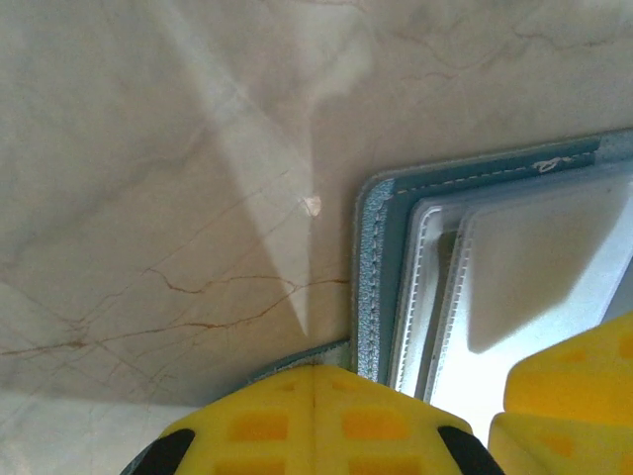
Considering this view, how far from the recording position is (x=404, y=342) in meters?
0.08

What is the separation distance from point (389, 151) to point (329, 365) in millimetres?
49

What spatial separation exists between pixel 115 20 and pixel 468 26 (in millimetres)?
53

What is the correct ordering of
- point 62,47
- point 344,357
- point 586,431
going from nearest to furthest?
point 62,47 < point 586,431 < point 344,357

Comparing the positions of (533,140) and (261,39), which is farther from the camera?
(533,140)

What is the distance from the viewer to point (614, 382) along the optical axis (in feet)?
0.24

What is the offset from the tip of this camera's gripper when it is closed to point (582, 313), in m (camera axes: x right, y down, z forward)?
(0.071, -0.015, 0.009)

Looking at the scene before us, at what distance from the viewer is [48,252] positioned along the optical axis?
5.8 cm

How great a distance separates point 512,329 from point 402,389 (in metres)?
0.03

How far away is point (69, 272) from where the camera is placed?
61mm

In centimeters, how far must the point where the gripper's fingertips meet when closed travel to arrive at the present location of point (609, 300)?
8.3

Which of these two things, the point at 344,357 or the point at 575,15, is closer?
the point at 575,15

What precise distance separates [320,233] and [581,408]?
0.07 meters

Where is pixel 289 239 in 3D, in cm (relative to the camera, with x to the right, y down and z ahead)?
(-0.4, 0.0, 7.2)

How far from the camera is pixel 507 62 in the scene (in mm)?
69

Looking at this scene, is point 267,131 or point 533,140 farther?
point 533,140

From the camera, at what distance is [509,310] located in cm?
9.0

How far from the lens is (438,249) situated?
75 mm

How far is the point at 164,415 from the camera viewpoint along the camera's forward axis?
8.3cm

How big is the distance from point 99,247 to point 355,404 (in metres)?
0.05

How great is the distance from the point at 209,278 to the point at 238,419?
0.03 meters

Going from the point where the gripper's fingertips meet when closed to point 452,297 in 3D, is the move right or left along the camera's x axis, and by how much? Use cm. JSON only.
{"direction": "right", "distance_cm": 2.9}

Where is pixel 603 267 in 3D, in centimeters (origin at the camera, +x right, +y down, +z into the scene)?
(7.2, 0.7, 9.5)

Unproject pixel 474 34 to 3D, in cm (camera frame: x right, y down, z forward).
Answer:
(2.7, -3.4, 6.5)

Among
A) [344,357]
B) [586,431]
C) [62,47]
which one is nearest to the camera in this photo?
[62,47]

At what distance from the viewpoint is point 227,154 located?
0.06 meters
